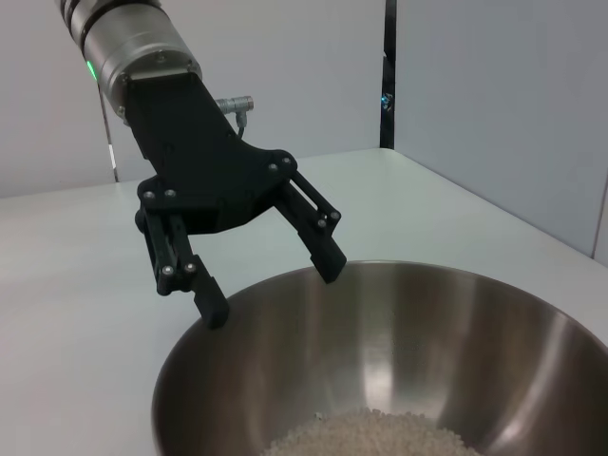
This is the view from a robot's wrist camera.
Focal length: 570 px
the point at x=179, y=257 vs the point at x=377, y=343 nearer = The point at x=179, y=257.
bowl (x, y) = x=427, y=332
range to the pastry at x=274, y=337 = Pastry not found.
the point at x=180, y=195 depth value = 0.286 meters.
